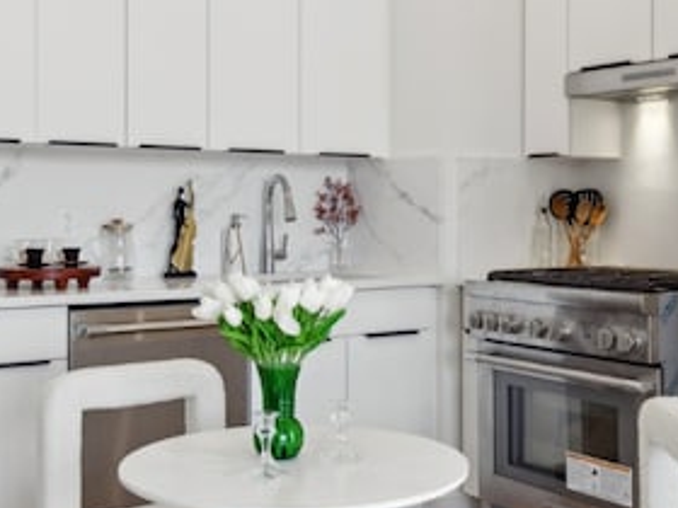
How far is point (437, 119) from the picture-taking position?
3.99 m

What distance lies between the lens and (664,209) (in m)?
4.00

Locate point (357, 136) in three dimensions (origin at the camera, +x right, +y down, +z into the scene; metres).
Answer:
(0.07, -0.48, 4.14)

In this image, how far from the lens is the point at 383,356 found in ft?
12.7

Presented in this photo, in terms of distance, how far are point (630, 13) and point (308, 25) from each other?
1.21m

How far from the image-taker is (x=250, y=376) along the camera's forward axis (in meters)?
3.56

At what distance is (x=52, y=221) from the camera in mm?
3737

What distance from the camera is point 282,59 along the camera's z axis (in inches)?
155

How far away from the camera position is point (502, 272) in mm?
3956

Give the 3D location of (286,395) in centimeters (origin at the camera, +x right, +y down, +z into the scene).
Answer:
(-10, 27, 202)

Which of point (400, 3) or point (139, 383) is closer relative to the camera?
point (139, 383)

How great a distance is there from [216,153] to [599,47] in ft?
4.99

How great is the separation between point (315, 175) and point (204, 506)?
2.73m

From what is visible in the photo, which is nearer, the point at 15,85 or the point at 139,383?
the point at 139,383

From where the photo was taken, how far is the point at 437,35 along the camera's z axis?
157 inches

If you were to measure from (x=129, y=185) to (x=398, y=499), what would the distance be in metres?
2.38

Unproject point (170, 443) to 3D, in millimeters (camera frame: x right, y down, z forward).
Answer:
(-363, 407, 2229)

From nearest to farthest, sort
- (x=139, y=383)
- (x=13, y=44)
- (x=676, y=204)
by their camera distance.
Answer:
(x=139, y=383) → (x=13, y=44) → (x=676, y=204)

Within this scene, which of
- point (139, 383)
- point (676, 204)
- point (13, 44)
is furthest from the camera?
point (676, 204)

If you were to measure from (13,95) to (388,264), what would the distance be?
165 cm

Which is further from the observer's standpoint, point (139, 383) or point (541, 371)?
point (541, 371)

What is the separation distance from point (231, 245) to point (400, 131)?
83 centimetres

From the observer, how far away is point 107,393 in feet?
7.80
